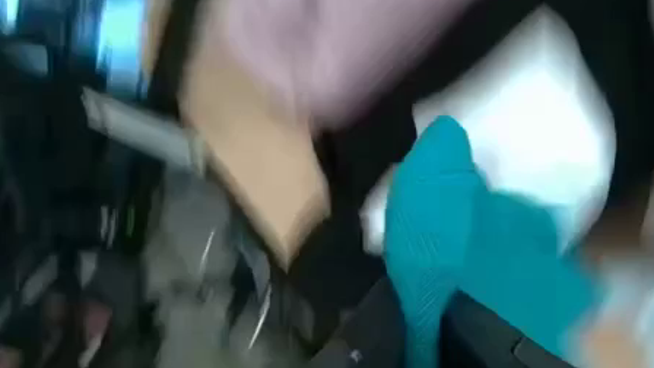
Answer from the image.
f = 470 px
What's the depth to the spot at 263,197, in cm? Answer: 52.0 centimeters
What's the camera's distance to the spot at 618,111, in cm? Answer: 18.9 centimeters
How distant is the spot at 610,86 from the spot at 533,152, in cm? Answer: 4.1 centimeters
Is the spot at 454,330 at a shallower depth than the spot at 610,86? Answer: yes
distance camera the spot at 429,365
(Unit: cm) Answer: 8.4 centimeters
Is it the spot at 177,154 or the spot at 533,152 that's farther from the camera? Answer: the spot at 177,154
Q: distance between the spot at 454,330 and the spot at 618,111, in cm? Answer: 16.1 centimeters
